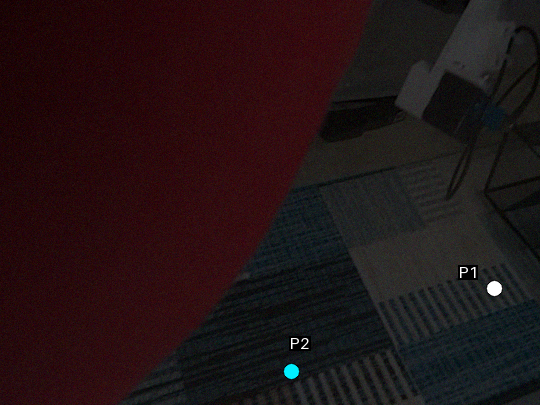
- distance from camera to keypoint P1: 71.5 cm
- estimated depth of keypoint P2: 63.3 cm
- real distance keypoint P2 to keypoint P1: 30.3 cm
